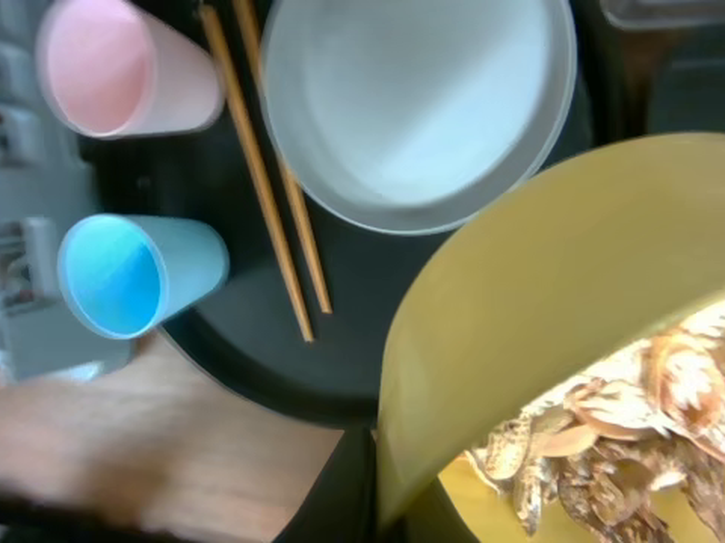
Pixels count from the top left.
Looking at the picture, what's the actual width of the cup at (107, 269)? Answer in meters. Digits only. 0.072
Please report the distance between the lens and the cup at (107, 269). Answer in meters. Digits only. 0.326
